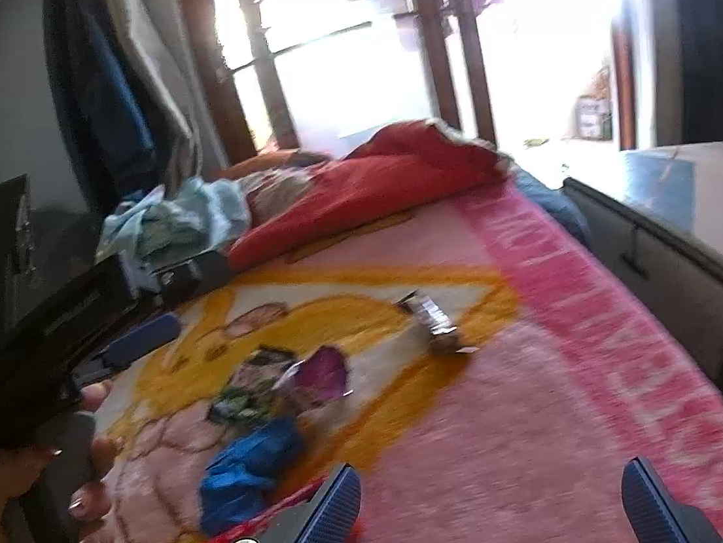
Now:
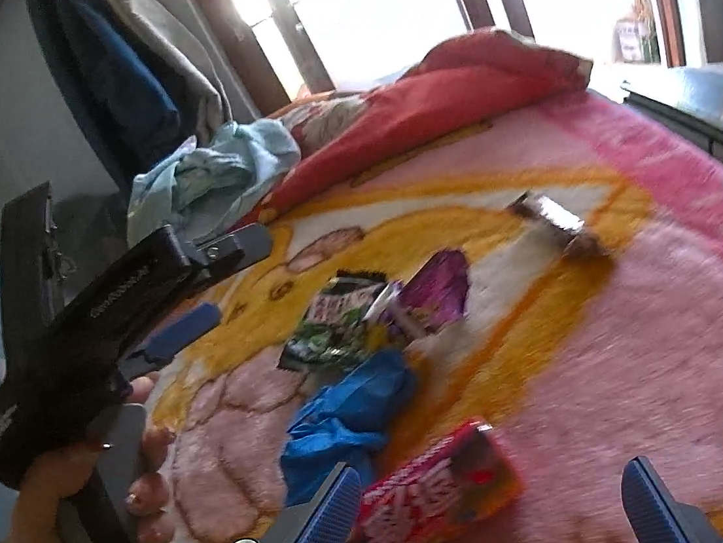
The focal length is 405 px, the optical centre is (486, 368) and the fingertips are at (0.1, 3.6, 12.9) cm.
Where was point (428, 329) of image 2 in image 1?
[315, 403]
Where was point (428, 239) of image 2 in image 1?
[335, 324]
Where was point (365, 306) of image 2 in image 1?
[275, 378]
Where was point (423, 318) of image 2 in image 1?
[310, 394]
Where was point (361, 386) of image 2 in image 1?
[261, 442]
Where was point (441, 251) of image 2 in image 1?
[323, 346]
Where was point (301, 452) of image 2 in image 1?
[213, 486]
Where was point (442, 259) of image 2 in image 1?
[323, 352]
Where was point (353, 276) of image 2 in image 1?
[270, 351]
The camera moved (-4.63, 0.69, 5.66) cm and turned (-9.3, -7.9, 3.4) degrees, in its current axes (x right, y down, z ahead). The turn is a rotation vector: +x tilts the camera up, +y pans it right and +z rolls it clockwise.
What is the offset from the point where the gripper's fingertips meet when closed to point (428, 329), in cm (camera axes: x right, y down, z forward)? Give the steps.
In image 1: (315, 403)
Lens distortion: too large to triangulate
Estimated depth ≈ 20.2 cm
Right of the camera = (x - centre x) · depth / focal length = (428 - 486) · 20.2 / 405 = -2.9 cm
Down from the camera = (y - centre y) · depth / focal length = (329 - 368) · 20.2 / 405 = -1.9 cm
From the fingertips = (right, down, depth) - fingertips = (-2.9, -1.9, 20.2) - (0.1, 3.6, 12.9) = (-3.0, -5.5, 7.3) cm
Would the fingertips close on that exact spot? no
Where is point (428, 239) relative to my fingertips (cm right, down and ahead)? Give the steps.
In image 1: (335, 324)
Lens distortion: too large to triangulate
Estimated depth ≈ 27.4 cm
Right of the camera ≈ -4.1 cm
Down from the camera ≈ -9.1 cm
From the fingertips = (right, down, depth) - fingertips = (-4.1, -9.1, 27.4) - (0.1, 3.6, 12.9) = (-4.2, -12.7, 14.5) cm
Would the fingertips close on that exact spot? no
